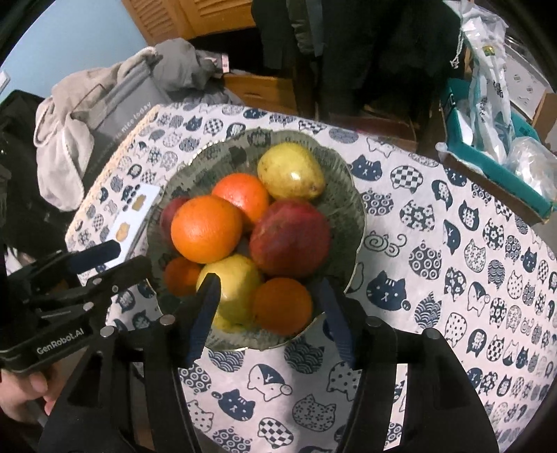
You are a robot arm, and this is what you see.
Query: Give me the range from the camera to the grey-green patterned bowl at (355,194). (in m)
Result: 0.182 metres
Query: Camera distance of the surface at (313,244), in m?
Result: 0.165 metres
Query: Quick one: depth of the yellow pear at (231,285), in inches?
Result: 6.7 inches
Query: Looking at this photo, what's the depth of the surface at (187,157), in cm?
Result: 33.2 centimetres
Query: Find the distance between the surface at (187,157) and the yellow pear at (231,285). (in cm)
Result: 25.4 centimetres
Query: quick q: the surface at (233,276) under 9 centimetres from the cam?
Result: No
